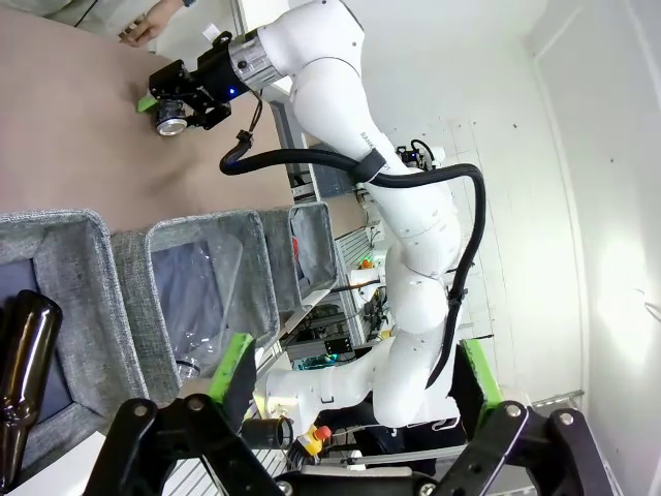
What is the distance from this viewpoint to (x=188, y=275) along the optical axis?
0.630 metres

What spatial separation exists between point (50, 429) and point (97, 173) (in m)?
0.360

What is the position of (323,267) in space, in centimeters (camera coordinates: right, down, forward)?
(0.5, 3.3, 113.8)

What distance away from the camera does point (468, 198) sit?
3209mm

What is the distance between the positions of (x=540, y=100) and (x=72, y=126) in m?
3.888

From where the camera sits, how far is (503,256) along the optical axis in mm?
3343

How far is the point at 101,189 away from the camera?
48.4cm

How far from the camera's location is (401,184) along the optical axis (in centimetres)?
41.3

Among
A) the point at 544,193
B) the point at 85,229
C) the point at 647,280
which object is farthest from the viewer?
the point at 544,193

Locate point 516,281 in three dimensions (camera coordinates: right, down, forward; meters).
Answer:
(1.915, 0.250, 3.344)

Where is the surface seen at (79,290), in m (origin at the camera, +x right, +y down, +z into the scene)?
(-0.261, 0.037, 0.343)

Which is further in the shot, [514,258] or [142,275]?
[514,258]

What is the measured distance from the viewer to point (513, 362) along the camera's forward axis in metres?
3.457

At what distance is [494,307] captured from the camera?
3.421 meters

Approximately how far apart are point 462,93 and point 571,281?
2183 millimetres

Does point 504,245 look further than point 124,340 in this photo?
Yes

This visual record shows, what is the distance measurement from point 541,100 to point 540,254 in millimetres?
1543

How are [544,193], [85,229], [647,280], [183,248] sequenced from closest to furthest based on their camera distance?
[85,229] → [183,248] → [647,280] → [544,193]

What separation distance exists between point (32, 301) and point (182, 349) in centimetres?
33.3

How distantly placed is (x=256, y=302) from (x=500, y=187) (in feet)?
10.480

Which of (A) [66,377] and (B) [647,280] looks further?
(B) [647,280]

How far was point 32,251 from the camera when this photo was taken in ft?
1.058

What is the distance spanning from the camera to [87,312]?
1.143 feet
